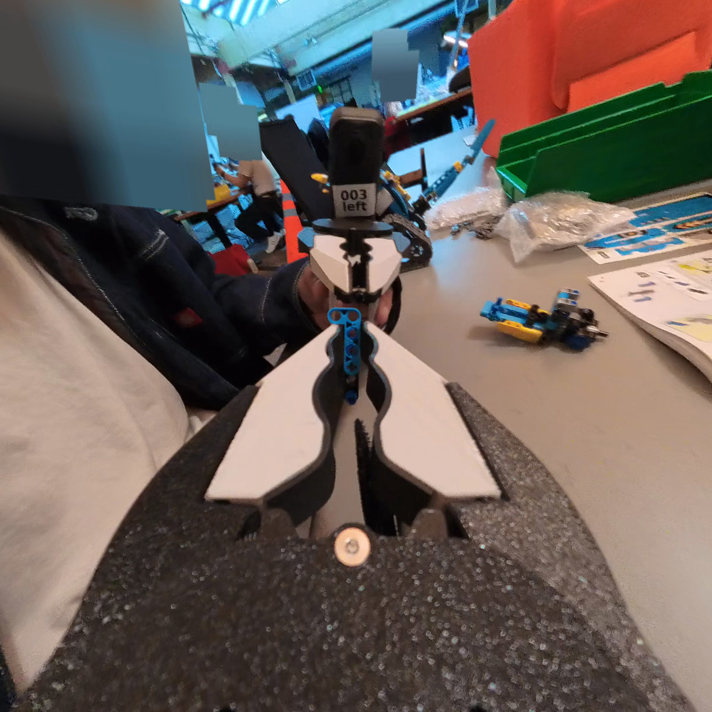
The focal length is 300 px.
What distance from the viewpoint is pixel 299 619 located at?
4.3 centimetres

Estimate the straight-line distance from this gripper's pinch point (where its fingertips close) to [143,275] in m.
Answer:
0.323

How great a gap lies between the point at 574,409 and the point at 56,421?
1.342 ft

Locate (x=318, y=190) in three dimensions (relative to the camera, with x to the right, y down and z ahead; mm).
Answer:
(-153, -673, 1217)

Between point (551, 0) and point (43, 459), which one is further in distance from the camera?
point (551, 0)

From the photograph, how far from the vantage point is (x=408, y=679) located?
0.126ft

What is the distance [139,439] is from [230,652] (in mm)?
316

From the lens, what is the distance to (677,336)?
225mm

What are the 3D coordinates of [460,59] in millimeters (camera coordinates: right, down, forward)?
(942, -2681, 2704)

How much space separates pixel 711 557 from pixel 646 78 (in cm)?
74.7

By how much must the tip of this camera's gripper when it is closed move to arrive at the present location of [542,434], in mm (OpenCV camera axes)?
(136, 72, 64)

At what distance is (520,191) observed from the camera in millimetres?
467

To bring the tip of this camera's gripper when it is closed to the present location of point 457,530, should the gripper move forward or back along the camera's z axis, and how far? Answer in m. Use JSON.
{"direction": "back", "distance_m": 0.093}

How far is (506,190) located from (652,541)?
1.860 ft

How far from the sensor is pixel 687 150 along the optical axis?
1.291 feet

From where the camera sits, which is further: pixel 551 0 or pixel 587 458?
pixel 551 0

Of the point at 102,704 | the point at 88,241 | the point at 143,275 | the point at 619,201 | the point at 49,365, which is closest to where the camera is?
the point at 102,704

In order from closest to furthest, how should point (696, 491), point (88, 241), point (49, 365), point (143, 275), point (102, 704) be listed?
point (102, 704)
point (696, 491)
point (49, 365)
point (88, 241)
point (143, 275)

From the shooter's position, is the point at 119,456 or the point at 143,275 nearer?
the point at 119,456

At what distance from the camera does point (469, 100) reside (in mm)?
2293

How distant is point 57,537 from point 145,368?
160 mm

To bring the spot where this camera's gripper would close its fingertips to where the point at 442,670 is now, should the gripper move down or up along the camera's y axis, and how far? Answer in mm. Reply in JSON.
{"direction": "down", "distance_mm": 56}

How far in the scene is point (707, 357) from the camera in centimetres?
20.5

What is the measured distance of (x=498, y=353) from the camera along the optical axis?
0.951 ft

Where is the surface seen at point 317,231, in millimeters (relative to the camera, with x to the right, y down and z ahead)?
(-33, -105, 253)

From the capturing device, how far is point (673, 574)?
0.474 ft

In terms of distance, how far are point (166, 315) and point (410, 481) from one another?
1.340ft
